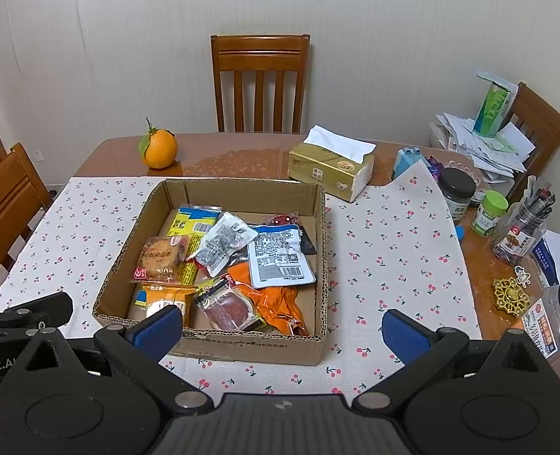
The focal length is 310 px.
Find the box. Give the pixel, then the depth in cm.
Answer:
(248,346), 29.5 cm

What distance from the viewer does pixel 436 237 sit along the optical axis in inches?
17.97

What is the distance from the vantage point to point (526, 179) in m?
0.960

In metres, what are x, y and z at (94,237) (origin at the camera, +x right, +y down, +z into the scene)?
(-0.319, 0.015, 0.465)

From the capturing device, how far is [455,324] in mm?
359

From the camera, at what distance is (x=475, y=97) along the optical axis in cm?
112.7

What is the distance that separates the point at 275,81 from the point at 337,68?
0.261 metres

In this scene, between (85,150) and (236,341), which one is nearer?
(236,341)

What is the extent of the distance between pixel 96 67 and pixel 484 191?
1.583 metres

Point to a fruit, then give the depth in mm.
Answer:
[160, 148], 563 mm

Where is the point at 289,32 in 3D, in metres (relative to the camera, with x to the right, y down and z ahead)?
(0.036, -0.771, 1.051)

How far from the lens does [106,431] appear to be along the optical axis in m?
0.040

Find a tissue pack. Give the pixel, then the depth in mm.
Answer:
[329,169], 509 mm

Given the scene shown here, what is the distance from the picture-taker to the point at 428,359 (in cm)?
6.9

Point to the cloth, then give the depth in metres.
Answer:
(394, 244), 0.466 metres

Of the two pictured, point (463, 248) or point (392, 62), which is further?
point (392, 62)

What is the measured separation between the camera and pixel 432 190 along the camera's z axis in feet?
1.553

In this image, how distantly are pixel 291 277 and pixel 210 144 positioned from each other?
1.384ft

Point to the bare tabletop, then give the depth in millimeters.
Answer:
(232, 156), 632 millimeters

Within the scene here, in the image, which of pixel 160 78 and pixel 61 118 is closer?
pixel 160 78

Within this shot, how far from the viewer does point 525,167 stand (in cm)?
96.8

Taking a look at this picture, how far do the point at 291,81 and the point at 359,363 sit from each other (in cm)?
112.3
